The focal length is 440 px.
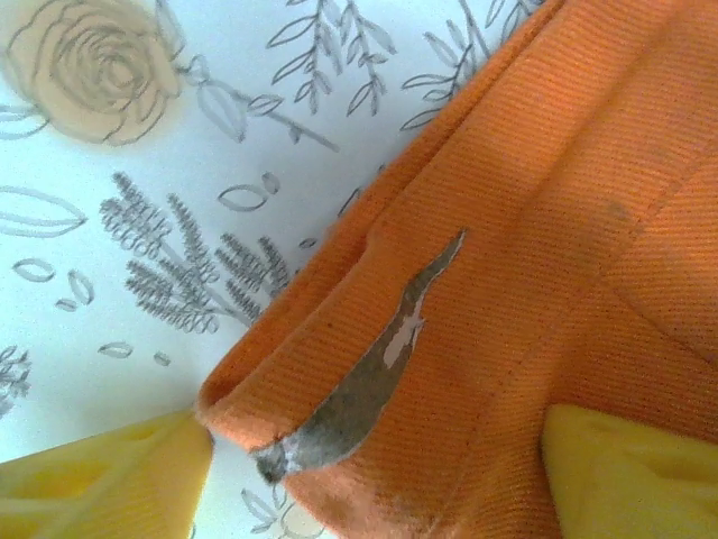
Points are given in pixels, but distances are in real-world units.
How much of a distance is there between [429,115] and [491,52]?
0.02 metres

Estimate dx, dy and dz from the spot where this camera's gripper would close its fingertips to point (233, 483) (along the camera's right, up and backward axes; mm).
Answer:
(-31, -13, -3)

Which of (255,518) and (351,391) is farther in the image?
(255,518)

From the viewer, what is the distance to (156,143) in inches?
3.25

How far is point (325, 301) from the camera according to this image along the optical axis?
0.07 m

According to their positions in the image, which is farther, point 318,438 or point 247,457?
point 247,457

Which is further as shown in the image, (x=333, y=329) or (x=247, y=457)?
(x=247, y=457)

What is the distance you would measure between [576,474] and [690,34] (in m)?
0.09

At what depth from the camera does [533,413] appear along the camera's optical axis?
0.09 m

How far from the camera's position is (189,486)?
3.43 inches

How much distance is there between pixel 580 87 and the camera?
0.09 meters

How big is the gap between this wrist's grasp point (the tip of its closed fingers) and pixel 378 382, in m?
0.02

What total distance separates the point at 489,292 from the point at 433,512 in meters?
0.04

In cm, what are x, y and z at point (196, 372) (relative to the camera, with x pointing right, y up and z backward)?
(-3.5, -2.1, -9.1)

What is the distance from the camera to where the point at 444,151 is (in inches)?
3.33

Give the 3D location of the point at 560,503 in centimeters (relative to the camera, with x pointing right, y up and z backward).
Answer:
(3.9, -4.6, -8.6)

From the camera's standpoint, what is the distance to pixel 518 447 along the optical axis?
91 millimetres

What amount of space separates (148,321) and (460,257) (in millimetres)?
64

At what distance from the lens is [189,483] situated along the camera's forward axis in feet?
0.29

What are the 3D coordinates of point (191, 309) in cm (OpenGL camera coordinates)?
(-3.5, -0.8, -8.9)

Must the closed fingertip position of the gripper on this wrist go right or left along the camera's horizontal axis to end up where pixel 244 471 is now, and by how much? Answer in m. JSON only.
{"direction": "left", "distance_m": 0.028}

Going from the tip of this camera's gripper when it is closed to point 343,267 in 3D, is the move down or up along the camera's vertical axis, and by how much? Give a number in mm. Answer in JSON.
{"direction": "up", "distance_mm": 35}

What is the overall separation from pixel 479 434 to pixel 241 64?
0.09 meters

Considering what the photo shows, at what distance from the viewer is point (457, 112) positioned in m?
0.09

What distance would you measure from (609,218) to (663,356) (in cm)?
3.3
